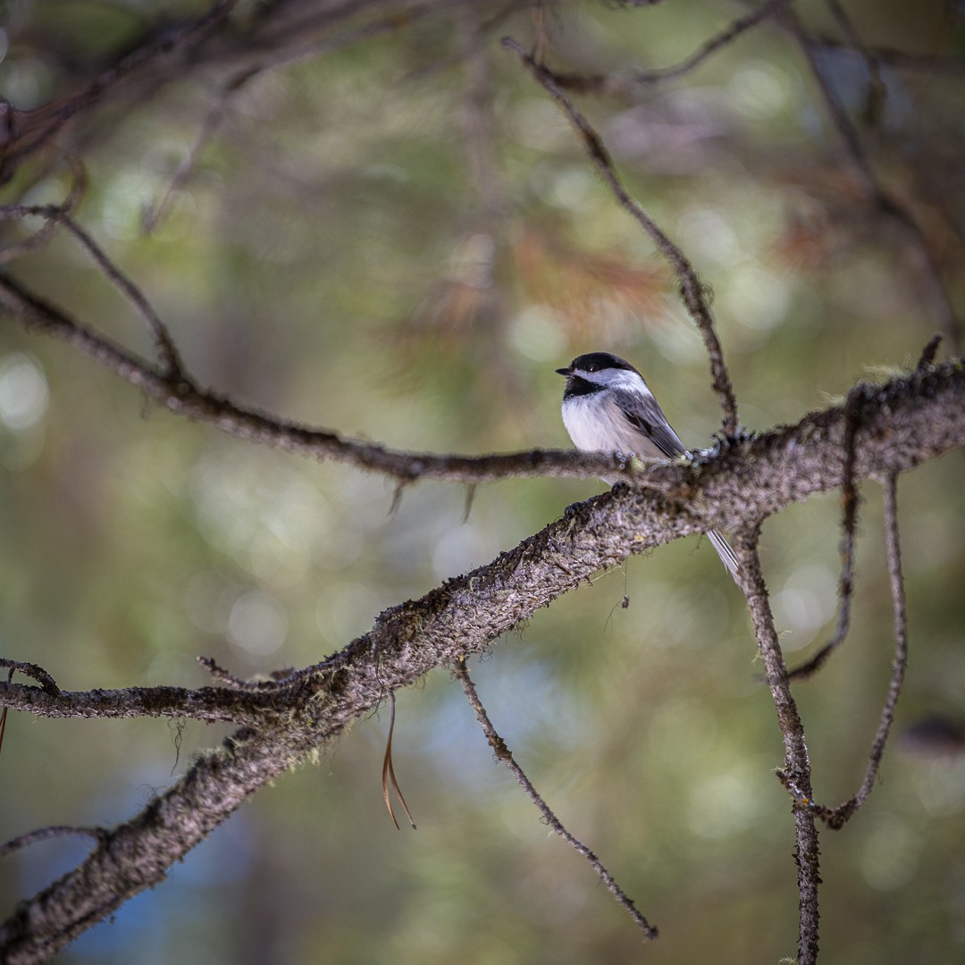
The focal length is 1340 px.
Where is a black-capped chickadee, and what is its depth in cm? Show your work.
Position in the image: (622, 418)
Edge pixels: (574, 360), (735, 580)
Apparent span = sqrt((735 - 574)**2 + (580 - 360)**2) = 273 px
Actual span ~ 15.0 cm
Distance = focal length * actual span / apparent span = 1340 * 15.0 / 273 = 73.6 cm
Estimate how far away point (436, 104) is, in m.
0.826
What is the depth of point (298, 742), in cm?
53.1
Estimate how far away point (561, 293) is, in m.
0.823
